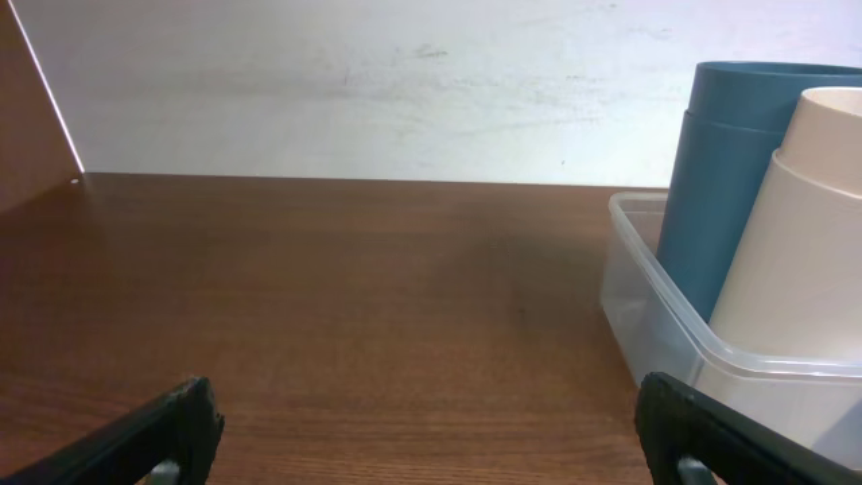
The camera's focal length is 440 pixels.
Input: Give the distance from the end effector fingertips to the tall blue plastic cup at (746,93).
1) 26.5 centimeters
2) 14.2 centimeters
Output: 1) 26.5 centimeters
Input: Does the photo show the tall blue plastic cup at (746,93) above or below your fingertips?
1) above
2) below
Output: 1) above
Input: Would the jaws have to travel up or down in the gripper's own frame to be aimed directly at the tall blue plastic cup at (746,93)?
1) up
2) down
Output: 1) up
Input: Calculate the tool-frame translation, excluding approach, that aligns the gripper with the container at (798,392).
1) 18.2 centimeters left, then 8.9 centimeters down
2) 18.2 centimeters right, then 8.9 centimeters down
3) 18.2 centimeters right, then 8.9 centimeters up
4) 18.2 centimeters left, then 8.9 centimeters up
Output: 2) 18.2 centimeters right, then 8.9 centimeters down
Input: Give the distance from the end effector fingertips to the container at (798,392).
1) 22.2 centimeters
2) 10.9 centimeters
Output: 1) 22.2 centimeters
